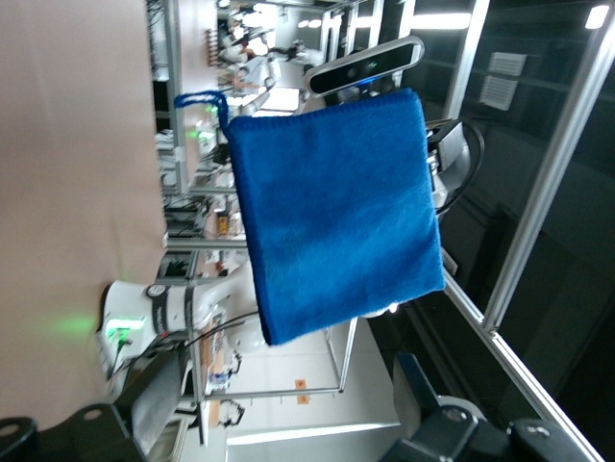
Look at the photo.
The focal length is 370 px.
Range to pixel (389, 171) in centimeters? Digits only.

25.0

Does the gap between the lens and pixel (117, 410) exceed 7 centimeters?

yep

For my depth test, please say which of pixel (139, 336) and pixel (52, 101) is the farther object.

pixel (139, 336)

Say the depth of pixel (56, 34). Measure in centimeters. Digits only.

66.5

